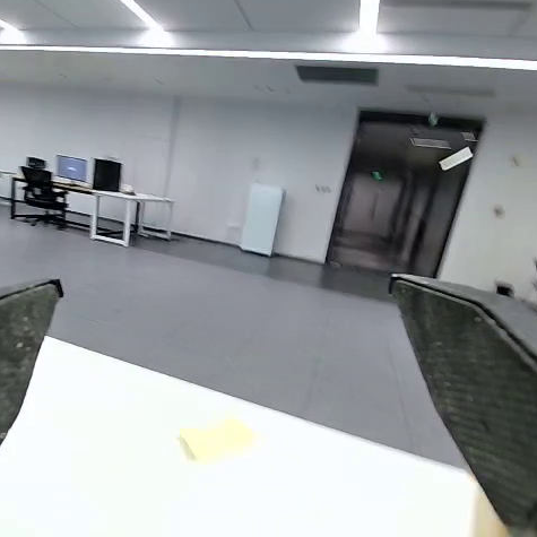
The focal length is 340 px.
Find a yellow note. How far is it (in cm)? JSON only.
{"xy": [216, 439], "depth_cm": 41.8}
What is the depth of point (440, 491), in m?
0.388
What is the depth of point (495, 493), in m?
0.061
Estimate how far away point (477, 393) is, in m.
0.065
